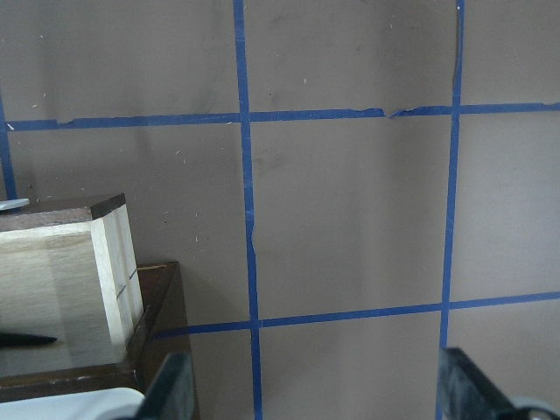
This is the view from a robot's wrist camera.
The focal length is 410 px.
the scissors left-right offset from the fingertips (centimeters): 23 left
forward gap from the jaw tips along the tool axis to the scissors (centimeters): 15
